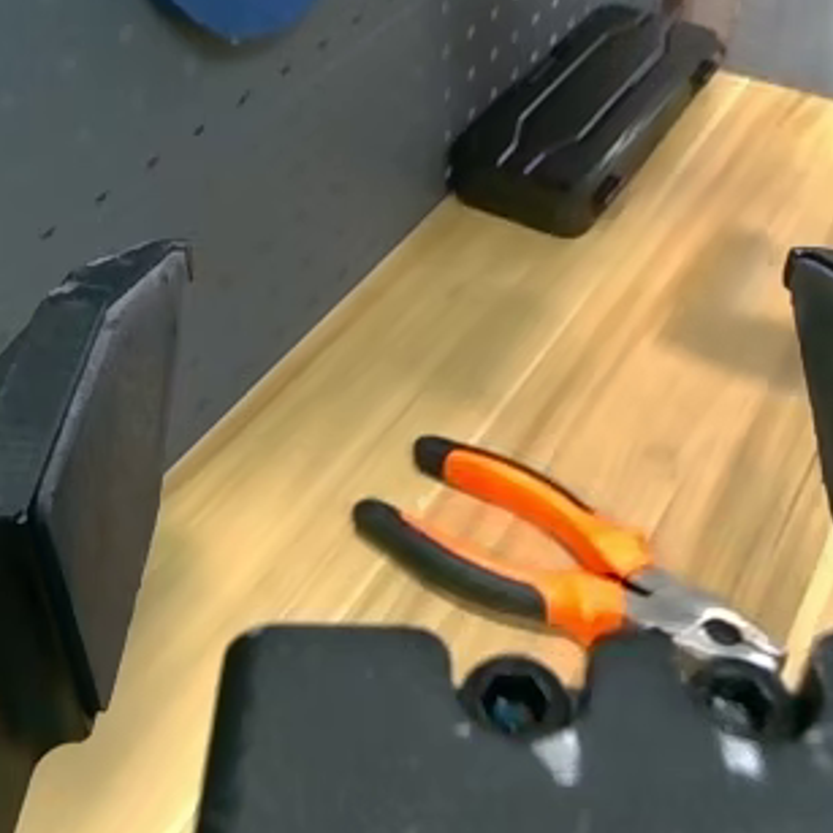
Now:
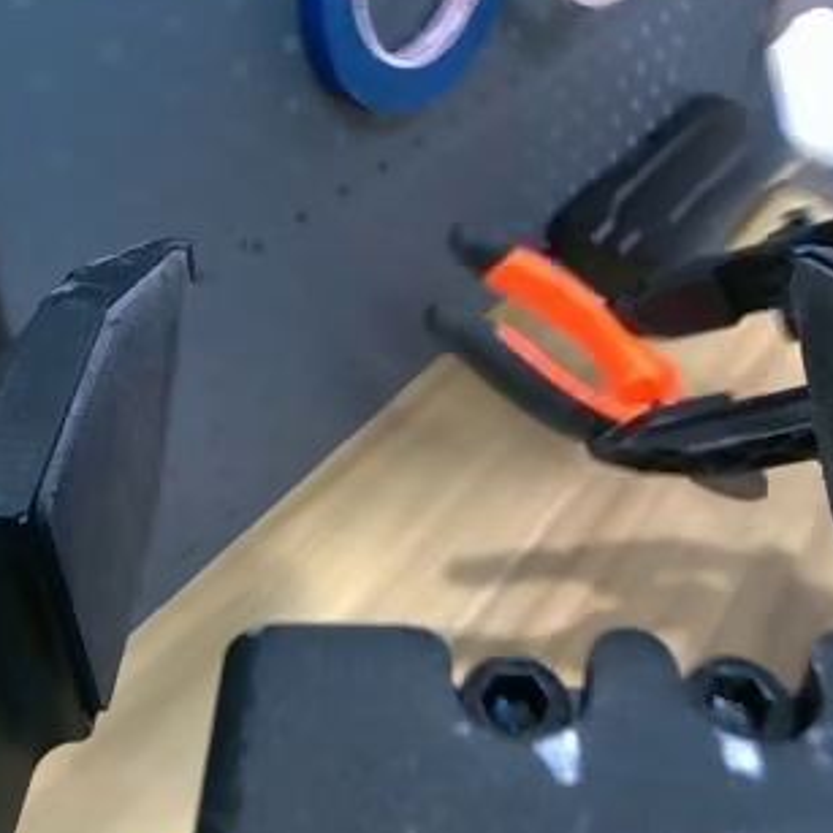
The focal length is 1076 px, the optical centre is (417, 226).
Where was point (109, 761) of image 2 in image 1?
out of view
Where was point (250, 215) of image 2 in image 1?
[86, 161]
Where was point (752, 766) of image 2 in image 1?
on the gripper
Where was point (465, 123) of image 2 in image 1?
[337, 46]
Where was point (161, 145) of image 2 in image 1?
out of view
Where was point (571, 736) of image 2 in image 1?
on the gripper
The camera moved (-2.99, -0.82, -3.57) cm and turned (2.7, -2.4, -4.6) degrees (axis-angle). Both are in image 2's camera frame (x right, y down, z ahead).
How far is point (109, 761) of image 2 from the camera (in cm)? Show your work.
Same point in image 1: out of view, so can't triangulate
Depth ≈ 37.0 cm
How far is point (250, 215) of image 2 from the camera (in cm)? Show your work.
Same point in image 1: (86, 161)
Lens distortion: small
Without the rotation = (86, 161) rotated by (-2.7, 2.4, 4.6) degrees = (140, 188)
Disparity in x = 140 - 250 = -110 px
Pixels from centre = 140 - 417 = -277 px
Depth = (focal length × move right - pixels from centre × move ahead) / disparity = (1076 × (-2.99) - (-277) × (-3.57)) / (-110) = (-3217.24 - 988.89) / (-110) = -4206.13 / (-110) = 38.2 cm
